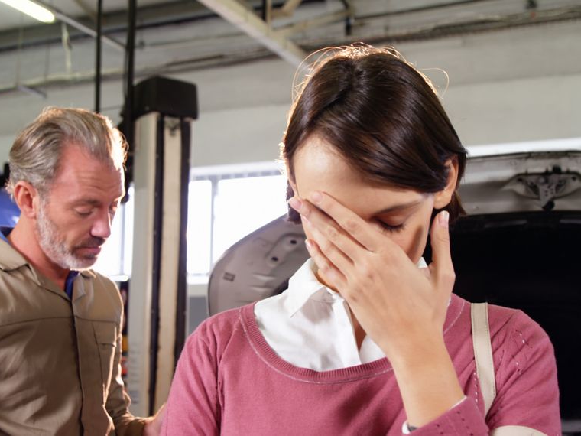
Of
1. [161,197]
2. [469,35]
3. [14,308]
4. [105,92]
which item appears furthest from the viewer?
[105,92]

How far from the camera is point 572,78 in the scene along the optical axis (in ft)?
20.3

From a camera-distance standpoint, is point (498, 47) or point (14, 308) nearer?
point (14, 308)

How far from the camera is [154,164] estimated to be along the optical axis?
2.84 metres

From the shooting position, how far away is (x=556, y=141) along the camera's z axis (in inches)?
245

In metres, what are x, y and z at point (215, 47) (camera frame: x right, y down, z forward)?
(-0.81, -1.84, 7.34)

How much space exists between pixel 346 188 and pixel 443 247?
0.16 m

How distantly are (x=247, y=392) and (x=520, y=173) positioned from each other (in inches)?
39.9

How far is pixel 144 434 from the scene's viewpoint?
1.79 m

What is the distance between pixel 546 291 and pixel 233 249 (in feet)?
3.15

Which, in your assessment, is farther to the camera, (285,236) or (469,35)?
(469,35)

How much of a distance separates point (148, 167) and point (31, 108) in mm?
6275

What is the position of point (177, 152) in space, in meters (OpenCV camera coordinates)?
(-0.48, -0.28, 2.89)

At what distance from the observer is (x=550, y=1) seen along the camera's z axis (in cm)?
613

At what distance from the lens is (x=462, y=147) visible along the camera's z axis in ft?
3.46

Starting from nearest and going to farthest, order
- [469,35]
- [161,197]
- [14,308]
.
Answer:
[14,308], [161,197], [469,35]

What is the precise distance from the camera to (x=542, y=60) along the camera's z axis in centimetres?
630

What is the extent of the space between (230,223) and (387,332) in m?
6.67

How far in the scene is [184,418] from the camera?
1048 millimetres

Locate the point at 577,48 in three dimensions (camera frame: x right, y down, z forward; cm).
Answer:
(261, -154, 618)

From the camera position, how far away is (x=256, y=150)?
7.25 m

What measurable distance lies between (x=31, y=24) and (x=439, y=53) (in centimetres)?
456

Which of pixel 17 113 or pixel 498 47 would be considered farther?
pixel 17 113
